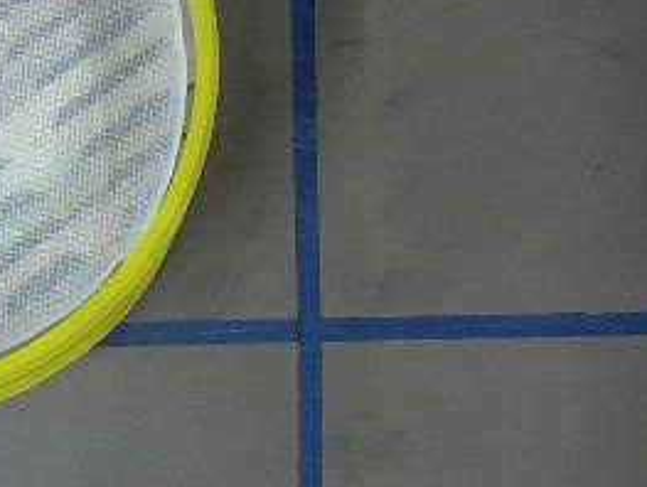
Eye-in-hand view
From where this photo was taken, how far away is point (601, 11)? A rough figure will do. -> About 19 inches
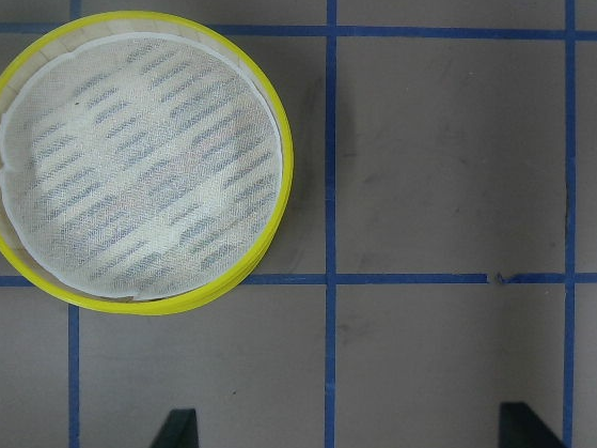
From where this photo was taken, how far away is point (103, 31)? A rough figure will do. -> About 15 inches
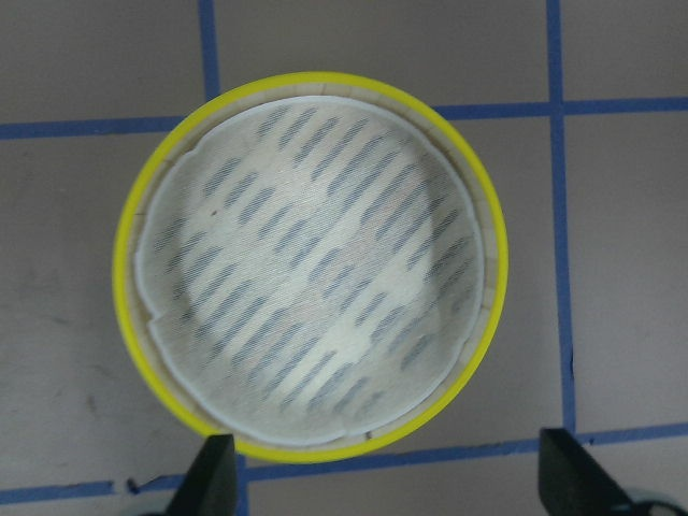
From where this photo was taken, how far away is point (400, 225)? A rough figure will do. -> About 13 inches
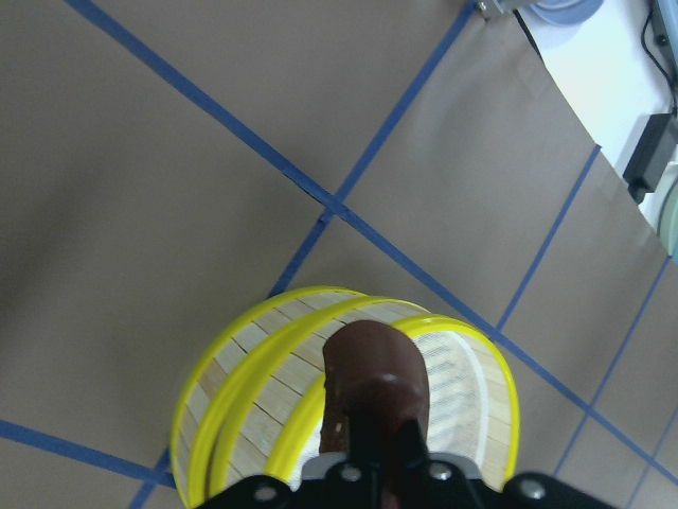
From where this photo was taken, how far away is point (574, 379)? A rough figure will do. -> About 24 inches
